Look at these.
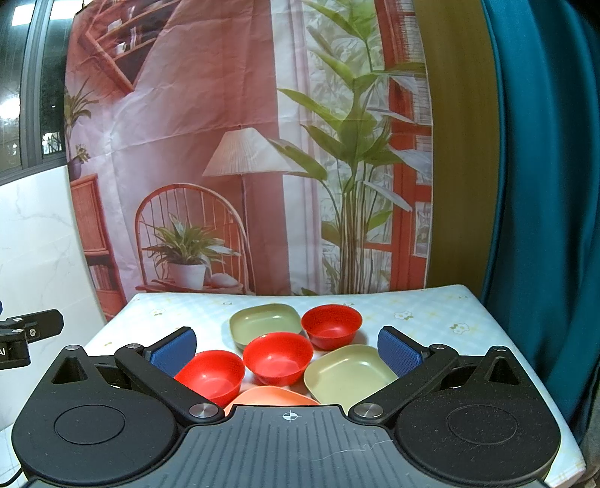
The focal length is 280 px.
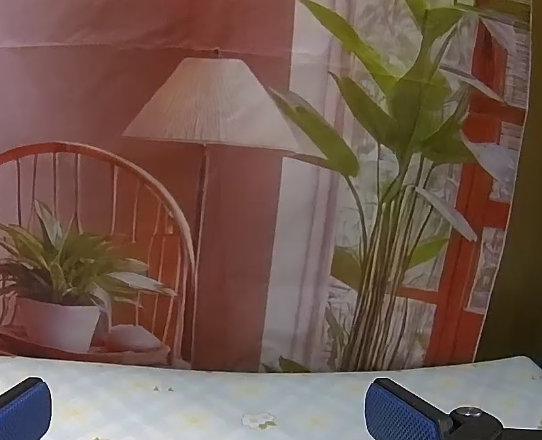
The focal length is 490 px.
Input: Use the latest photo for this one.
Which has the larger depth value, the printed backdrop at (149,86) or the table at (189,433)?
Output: printed backdrop
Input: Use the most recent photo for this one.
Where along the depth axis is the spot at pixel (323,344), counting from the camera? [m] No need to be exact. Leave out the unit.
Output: 0.74
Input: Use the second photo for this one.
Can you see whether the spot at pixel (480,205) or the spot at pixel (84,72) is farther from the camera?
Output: spot at pixel (480,205)
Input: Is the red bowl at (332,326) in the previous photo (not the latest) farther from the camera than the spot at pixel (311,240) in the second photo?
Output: no
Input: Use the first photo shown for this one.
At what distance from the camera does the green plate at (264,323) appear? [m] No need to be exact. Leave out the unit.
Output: 0.62
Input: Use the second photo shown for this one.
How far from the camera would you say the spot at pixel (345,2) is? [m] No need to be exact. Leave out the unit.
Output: 0.61
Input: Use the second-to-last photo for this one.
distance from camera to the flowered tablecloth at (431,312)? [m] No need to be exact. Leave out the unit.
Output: 0.60
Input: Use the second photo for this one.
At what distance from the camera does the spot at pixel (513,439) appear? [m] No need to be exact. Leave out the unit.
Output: 0.09
